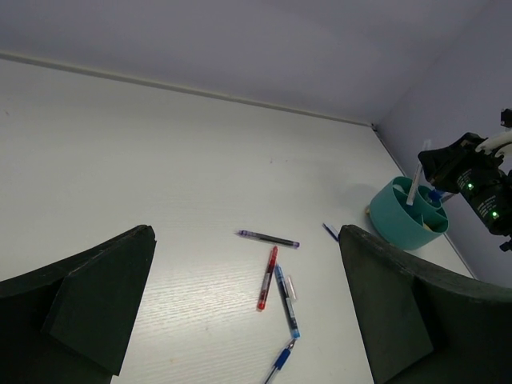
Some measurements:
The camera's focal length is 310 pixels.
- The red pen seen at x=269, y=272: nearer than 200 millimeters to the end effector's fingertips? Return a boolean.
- False
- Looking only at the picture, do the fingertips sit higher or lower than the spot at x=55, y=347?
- Higher
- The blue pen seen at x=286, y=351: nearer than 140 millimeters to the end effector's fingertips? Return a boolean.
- False
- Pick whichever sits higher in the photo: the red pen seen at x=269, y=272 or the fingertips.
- The fingertips
